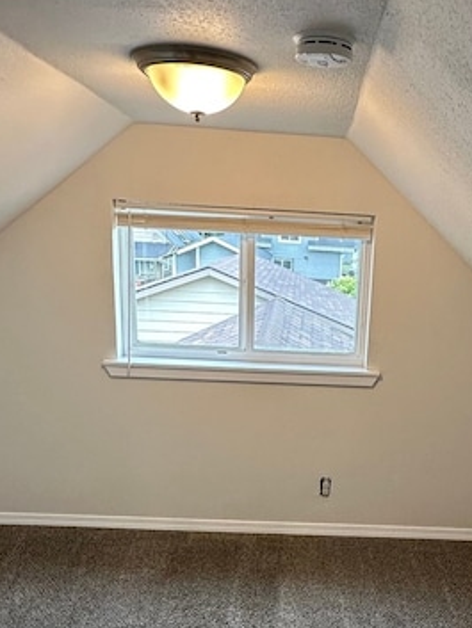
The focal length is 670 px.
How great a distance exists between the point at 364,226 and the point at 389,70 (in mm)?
1463

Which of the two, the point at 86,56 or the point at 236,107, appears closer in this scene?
the point at 86,56

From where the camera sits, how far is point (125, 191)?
3.03 m

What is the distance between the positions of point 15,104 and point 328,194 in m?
1.40

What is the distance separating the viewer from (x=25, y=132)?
7.01 ft

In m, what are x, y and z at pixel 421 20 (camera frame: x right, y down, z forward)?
(0.30, -0.46, 1.10)

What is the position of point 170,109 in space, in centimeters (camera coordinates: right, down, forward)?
(-21, -69, 252)

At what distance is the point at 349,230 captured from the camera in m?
2.95

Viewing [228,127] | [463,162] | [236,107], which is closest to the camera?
[463,162]

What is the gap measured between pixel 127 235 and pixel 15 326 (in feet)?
2.09

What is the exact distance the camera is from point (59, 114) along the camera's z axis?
7.21 ft

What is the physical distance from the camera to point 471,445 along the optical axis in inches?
119

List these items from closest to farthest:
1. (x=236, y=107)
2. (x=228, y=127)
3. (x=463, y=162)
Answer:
(x=463, y=162) < (x=236, y=107) < (x=228, y=127)

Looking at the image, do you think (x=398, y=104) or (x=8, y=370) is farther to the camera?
(x=8, y=370)

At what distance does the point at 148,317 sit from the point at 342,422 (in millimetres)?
1025

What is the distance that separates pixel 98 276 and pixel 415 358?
1.45 metres

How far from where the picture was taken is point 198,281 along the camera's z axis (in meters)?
3.18

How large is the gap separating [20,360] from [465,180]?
86.4 inches

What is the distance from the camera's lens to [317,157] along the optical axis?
290cm

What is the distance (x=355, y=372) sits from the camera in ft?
9.88

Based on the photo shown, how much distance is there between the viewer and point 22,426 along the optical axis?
3236 millimetres

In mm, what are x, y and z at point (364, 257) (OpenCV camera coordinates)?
(589, -242, 3008)

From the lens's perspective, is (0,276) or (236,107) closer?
(236,107)
